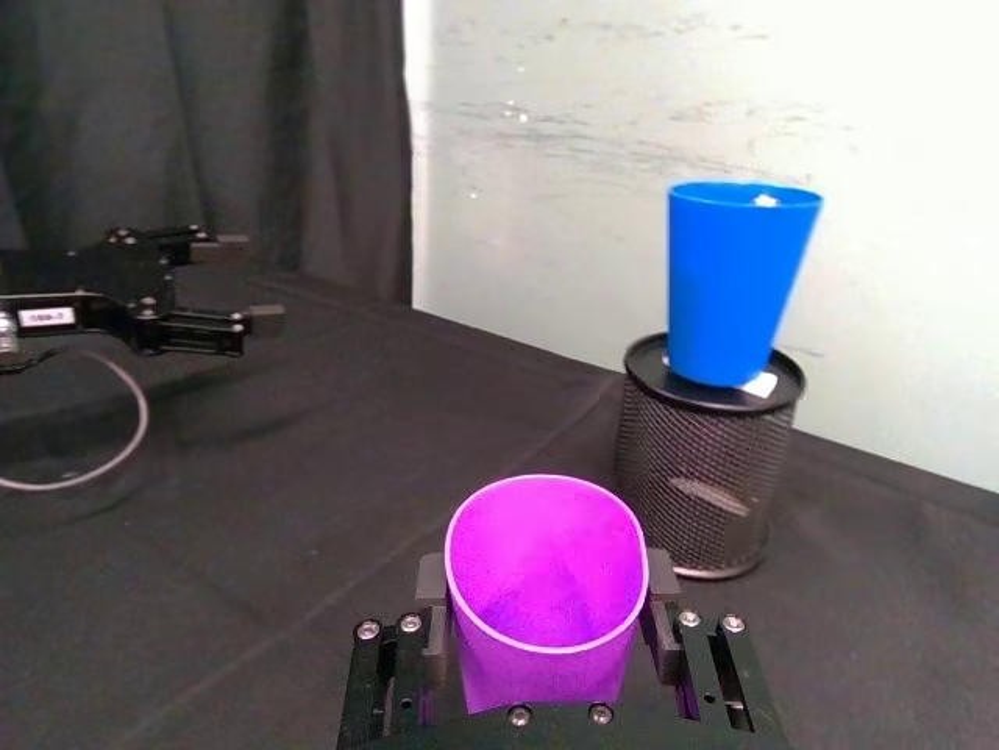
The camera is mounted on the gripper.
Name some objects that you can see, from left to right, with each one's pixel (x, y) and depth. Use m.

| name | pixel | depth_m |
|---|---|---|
| black mesh container | [700, 467] | 0.275 |
| blue cup | [735, 250] | 0.241 |

